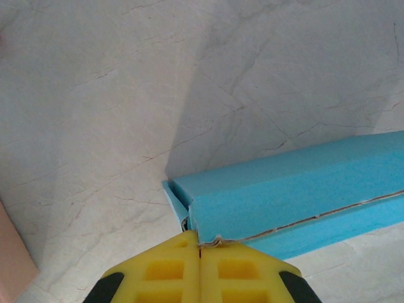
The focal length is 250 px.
depth at the box at (296, 186) (m): 0.101
far object pixel (192, 243) vs pixel (88, 215): pixel (88, 215)
direct distance the box at (296, 186)–pixel (192, 243) (m): 0.050
pixel (160, 128) range from camera (m): 0.219
pixel (160, 128) distance from pixel (88, 215) (m): 0.098
pixel (338, 94) minus pixel (312, 208) depth (m): 0.160
depth reading for pixel (220, 15) (m): 0.222
